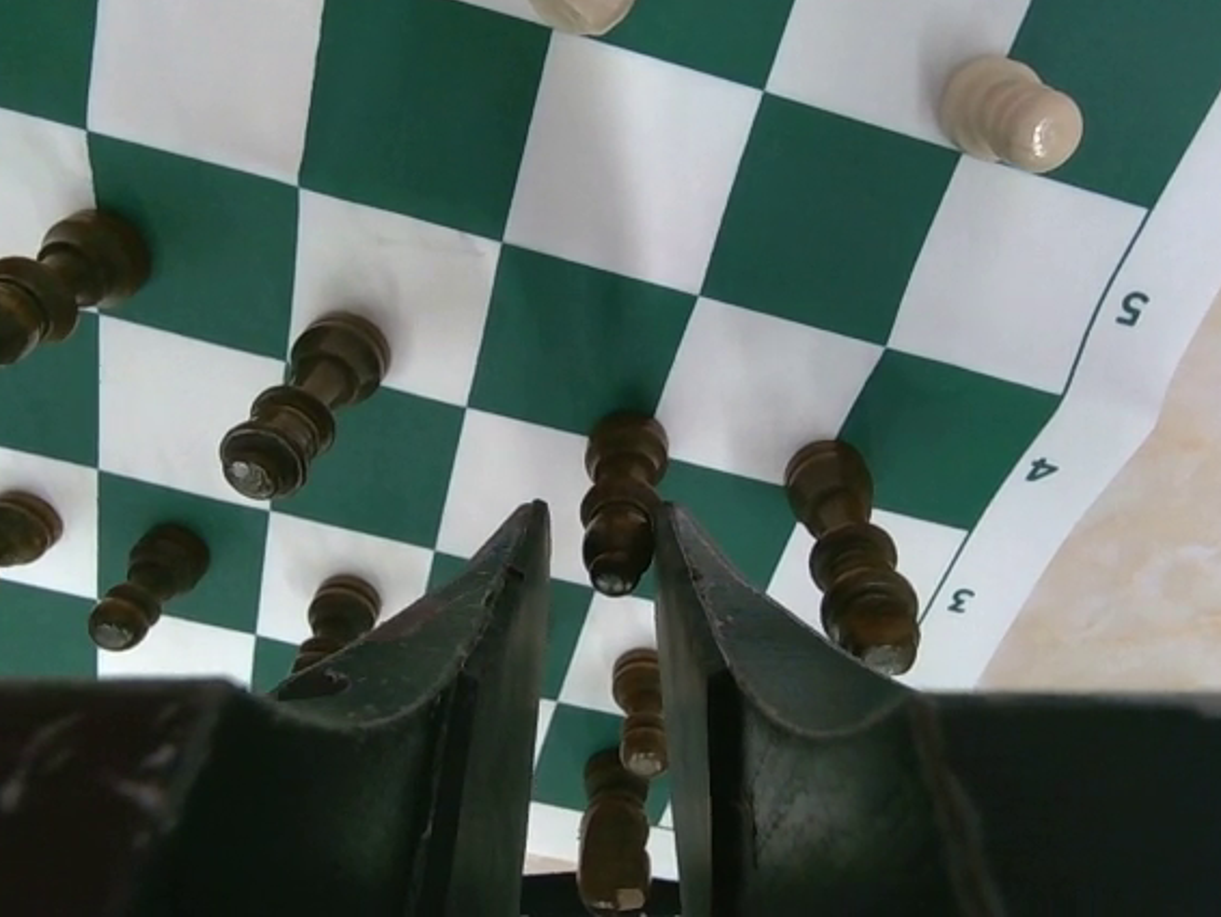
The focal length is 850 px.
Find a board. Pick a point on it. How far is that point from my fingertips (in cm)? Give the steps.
Where the fingertips would meet: at (602, 521), depth ≈ 14.9 cm
Board: at (706, 216), depth ≈ 15.3 cm
Ahead = object depth - fingertip depth = 15.3 - 14.9 = 0.4 cm
Right of the fingertips ≈ 1.9 cm
Down from the fingertips ≈ -5.4 cm
Straight-line distance = √(ahead² + right² + down²) = √(0.4² + 1.9² + (-5.4)²) = 5.7 cm
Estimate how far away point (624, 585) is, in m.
0.141
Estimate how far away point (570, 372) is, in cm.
16.8
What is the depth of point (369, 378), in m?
0.160
